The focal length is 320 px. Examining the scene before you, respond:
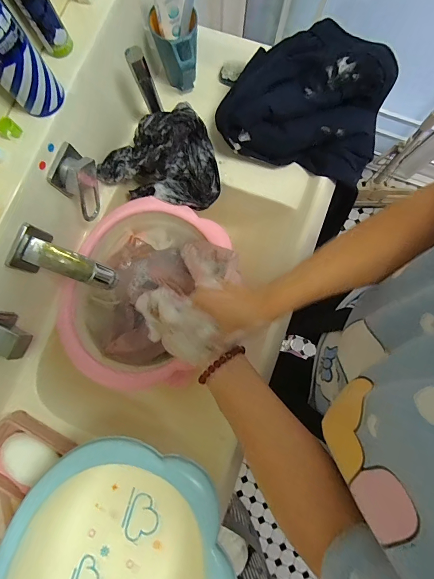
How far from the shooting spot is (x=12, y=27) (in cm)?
28.6

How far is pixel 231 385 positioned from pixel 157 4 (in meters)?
0.528

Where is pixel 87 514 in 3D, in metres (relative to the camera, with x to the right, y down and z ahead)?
(-0.184, 0.314, 0.480)

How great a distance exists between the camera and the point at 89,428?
523mm

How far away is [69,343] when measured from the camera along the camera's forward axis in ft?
1.688

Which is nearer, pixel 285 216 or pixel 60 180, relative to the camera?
pixel 60 180

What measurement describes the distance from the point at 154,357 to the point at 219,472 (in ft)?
0.691

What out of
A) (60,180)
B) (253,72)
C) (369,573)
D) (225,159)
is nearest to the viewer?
(369,573)

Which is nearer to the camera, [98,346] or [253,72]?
[253,72]

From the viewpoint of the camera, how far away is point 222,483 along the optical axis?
0.544m

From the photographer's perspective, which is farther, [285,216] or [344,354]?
[285,216]

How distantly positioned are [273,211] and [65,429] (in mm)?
480

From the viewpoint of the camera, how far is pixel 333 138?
493 millimetres

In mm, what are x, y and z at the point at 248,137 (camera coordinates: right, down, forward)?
(48, -235, 482)

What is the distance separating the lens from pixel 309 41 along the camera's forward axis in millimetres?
484

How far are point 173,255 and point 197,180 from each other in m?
0.140

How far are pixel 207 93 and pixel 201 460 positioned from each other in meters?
0.635

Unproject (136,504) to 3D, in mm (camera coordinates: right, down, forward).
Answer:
(-118, 308, 494)

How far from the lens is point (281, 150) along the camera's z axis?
0.501 metres

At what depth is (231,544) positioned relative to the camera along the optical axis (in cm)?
113.9

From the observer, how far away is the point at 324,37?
0.481 m

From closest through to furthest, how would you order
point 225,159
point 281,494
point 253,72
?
point 281,494
point 253,72
point 225,159

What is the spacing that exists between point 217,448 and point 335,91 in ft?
1.988
